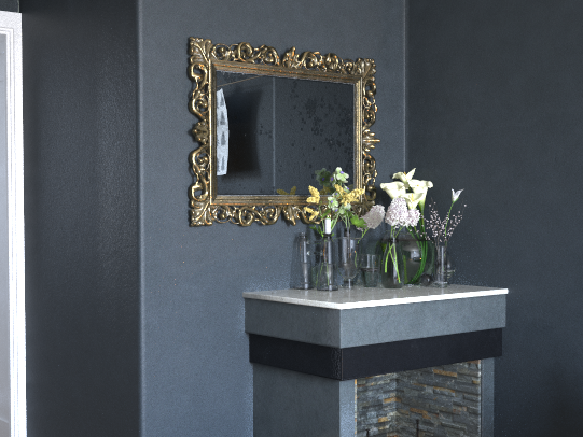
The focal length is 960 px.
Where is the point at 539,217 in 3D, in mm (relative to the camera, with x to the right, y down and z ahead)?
(1052, -2, 4110)

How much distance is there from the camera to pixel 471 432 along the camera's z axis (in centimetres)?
426

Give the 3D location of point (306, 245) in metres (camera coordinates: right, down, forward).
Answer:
(0.07, 0.12, 4.20)

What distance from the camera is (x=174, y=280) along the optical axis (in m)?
3.85

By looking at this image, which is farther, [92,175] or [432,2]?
[432,2]

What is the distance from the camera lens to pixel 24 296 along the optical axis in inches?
181

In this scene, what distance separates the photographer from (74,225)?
165 inches

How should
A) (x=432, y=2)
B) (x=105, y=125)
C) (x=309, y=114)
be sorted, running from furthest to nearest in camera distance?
(x=432, y=2), (x=309, y=114), (x=105, y=125)

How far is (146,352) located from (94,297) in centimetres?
43

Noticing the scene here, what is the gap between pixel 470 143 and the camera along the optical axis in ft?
14.4

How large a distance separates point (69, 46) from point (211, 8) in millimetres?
700

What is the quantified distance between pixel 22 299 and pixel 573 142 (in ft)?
8.66

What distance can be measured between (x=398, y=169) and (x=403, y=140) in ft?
0.48

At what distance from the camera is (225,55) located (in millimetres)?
3984

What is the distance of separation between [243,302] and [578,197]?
4.77 ft

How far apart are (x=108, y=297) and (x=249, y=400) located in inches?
29.8

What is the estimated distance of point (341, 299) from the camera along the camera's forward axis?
376cm

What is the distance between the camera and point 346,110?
442cm

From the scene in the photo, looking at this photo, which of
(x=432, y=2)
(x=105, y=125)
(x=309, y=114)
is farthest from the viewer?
(x=432, y=2)

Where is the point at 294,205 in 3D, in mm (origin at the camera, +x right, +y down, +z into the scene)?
(13, -59, 4227)

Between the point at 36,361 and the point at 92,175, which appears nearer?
the point at 92,175

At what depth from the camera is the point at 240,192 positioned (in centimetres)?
404

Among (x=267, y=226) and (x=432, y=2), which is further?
(x=432, y=2)
